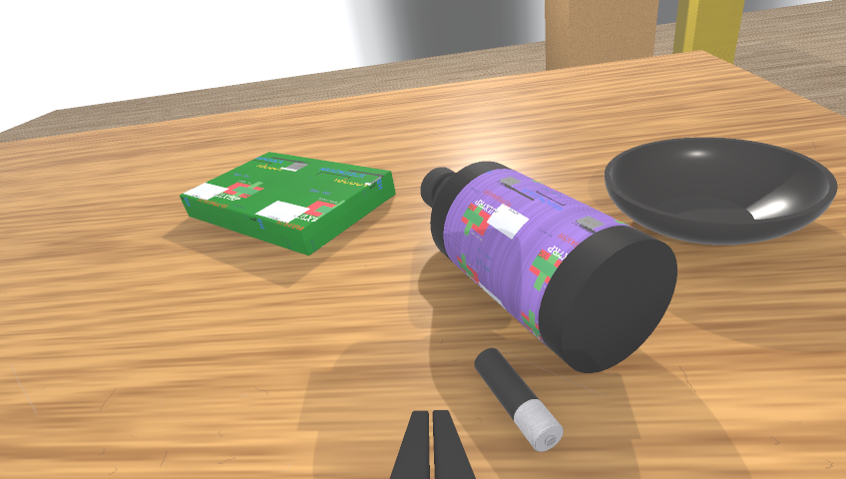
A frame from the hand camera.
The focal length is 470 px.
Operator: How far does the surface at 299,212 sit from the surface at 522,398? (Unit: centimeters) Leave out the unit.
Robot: 23
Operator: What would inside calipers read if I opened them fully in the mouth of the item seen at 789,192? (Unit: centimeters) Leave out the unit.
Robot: 12
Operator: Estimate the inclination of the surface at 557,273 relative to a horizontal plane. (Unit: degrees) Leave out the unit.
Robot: 46
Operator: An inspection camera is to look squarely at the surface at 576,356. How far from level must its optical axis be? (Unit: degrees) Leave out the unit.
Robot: 0
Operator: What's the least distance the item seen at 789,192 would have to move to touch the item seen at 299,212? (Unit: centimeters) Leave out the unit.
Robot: 17
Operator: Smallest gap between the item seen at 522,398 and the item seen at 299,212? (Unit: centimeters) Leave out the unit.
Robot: 17
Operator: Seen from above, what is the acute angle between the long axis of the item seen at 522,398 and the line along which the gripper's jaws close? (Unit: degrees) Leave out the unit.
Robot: 67
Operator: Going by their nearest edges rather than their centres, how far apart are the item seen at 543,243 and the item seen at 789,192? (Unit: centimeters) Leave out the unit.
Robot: 4
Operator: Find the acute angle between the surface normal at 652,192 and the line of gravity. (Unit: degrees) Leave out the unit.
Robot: 30
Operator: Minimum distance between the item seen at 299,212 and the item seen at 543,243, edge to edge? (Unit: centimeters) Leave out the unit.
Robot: 7
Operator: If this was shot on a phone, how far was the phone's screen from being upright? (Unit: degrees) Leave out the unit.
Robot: 31
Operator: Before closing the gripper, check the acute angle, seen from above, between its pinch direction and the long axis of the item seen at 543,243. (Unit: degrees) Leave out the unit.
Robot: 63
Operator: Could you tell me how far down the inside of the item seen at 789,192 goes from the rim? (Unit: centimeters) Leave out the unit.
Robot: 3
